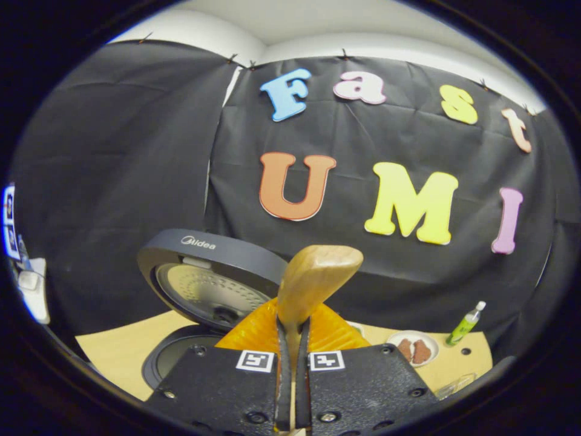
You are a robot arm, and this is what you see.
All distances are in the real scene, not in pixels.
line length the point at (253, 134) to the point at (403, 179) - 64.2 cm.
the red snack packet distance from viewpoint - Not found.
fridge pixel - Not visible.
pixel of the spoon - (315, 281)
